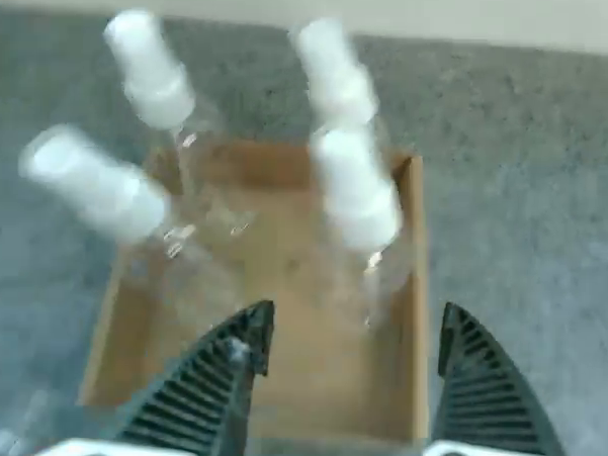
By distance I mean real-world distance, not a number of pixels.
- distance from the spot at column 33, row 123 to the spot at column 150, row 329: 183mm
- the spot at column 438, row 164 depth from viewpoint: 295mm
- d_depth(the spot at column 33, row 123, the spot at column 115, row 292): 106mm
- the spot at column 306, row 257 range from camera: 271mm
- the spot at column 306, row 257 / the spot at column 438, row 164 distance: 108mm
- the spot at column 150, row 329 depth: 253mm
